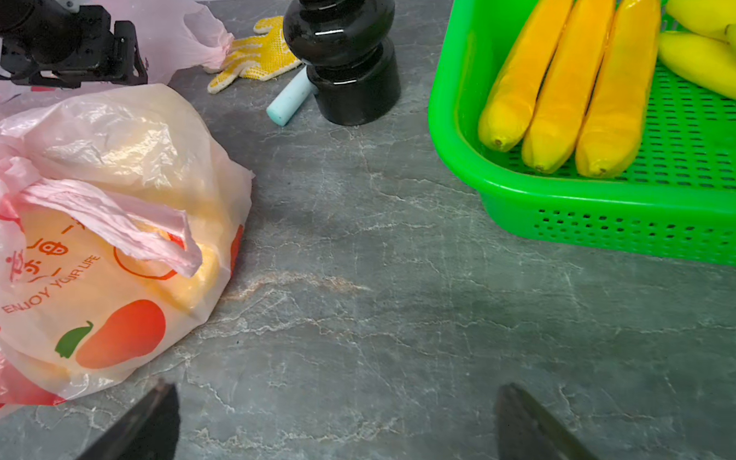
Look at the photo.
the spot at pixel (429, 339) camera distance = 25.6 cm.
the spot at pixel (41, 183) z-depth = 19.5 cm.
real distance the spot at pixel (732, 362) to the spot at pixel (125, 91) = 39.8 cm.
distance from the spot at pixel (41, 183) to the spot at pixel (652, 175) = 40.1 cm.
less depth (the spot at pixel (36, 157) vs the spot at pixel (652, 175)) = The spot at pixel (36, 157).
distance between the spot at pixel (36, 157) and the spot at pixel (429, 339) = 28.4 cm.
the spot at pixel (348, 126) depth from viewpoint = 37.5 cm.
